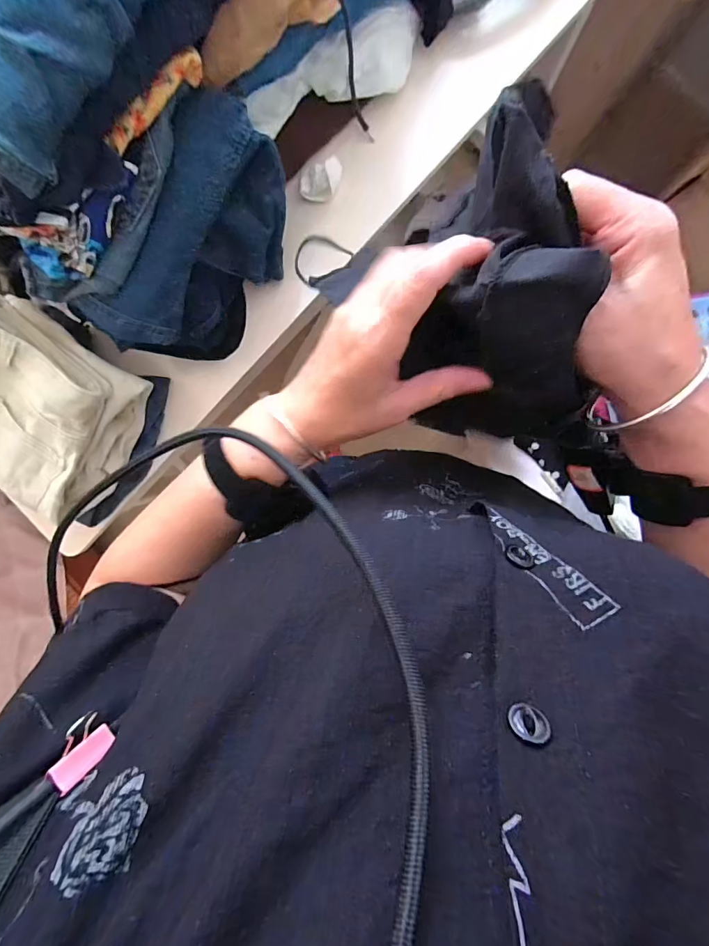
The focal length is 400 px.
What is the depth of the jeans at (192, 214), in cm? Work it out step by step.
Opposite edges: (245, 108), (113, 343)
Real span ~ 30.8 cm
Span in pixels = sqrt((245 - 113)**2 + (343 - 108)**2) = 270 px
Depth = focal length * real span / span in pixels = 400 * 30.8 / 270 = 45.6 cm
